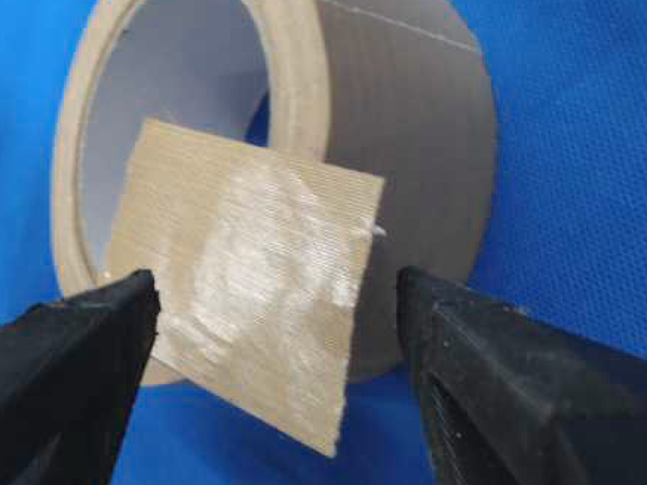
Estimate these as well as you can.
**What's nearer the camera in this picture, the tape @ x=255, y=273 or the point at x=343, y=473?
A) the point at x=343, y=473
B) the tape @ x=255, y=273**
B

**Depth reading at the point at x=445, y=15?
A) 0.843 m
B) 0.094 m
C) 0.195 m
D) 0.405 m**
C

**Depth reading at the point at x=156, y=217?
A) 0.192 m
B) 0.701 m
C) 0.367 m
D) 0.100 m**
A

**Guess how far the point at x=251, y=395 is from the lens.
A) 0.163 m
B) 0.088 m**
A

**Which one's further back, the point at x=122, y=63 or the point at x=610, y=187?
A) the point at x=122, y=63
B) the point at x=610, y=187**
A

